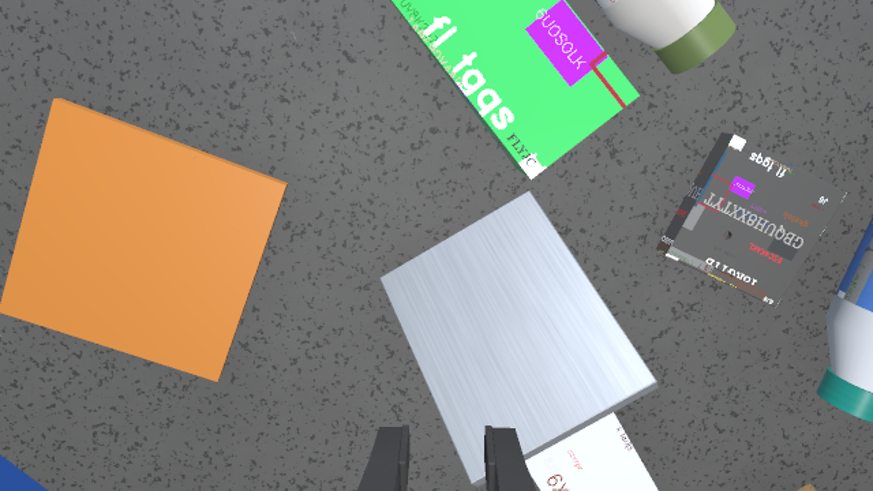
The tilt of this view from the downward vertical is 15 degrees.
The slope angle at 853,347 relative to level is 70 degrees.
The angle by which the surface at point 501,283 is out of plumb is 43 degrees.
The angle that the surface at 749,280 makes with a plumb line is 90 degrees.
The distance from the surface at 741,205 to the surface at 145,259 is 275 millimeters.
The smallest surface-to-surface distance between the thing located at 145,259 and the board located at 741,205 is 178 millimeters.
